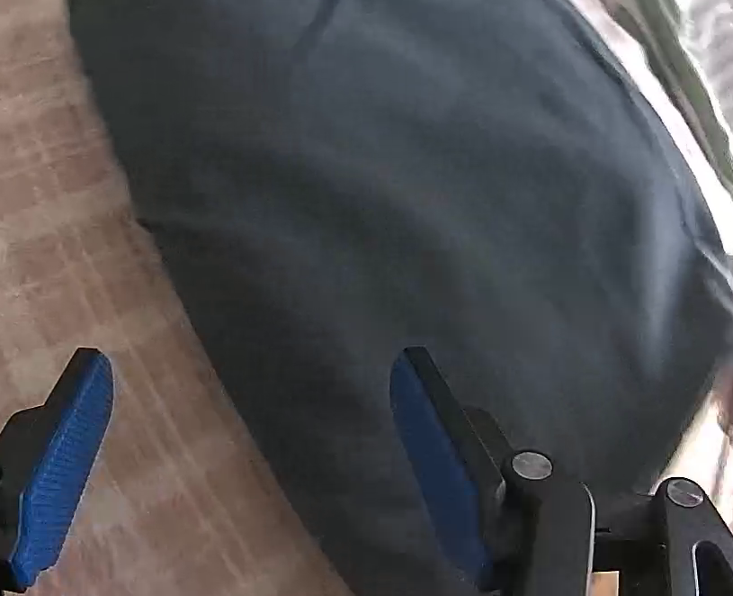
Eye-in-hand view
Question: Who is nearer to the camera, the point at (382, 203) or the point at (36, 496)?
Answer: The point at (36, 496).

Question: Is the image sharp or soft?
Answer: Somewhat soft and blurry

Question: Find which of the point at (13, 428) and the point @ (380, 176) lies farther from the camera.
Answer: The point @ (380, 176).

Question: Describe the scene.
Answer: A large dark piece of cloth lies across a brownish plaid surface. Two black gripper fingers with blue ridged pads reach in from the bottom. The upper right corner shows bright white and greenish areas.

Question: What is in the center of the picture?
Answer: A dark grey piece of fabric

Question: i need the depth for the point at (217, 4)
Answer: About 15.1 centimetres.

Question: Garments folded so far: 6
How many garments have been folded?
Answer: 6 garments have been folded so far.

